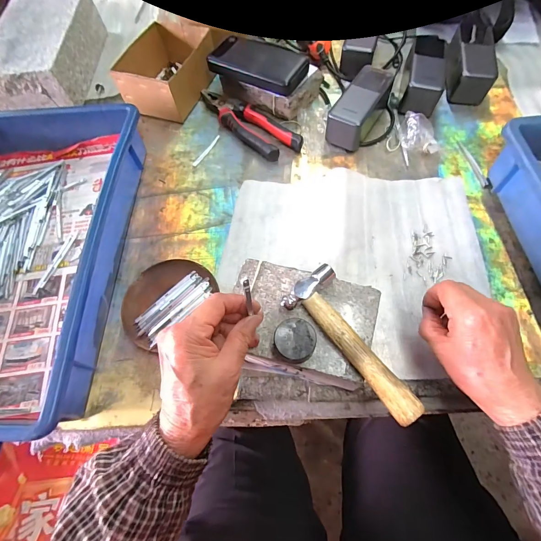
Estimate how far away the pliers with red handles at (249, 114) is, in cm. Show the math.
Edge pixels: (201, 92), (299, 153)
Actual size ≈ 18.9 cm
Apparent size = √((299 − 201)² + (153 − 92)²) = 115 px
Focal length ≈ 310 px
Depth = focal length × actual size / apparent size = 310 × 18.9 / 115 = 50.9 cm
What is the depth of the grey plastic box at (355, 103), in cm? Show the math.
Edge pixels: (384, 69), (333, 145)
Actual size ≈ 14.2 cm
Apparent size = √((384 − 333)² + (145 − 69)²) = 92 px
Depth = focal length × actual size / apparent size = 310 × 14.2 / 92 = 47.8 cm
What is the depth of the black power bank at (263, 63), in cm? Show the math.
Edge pixels: (215, 49), (303, 79)
Actual size ≈ 15.1 cm
Apparent size = √((303 − 215)² + (79 − 49)²) = 93 px
Depth = focal length × actual size / apparent size = 310 × 15.1 / 93 = 50.3 cm
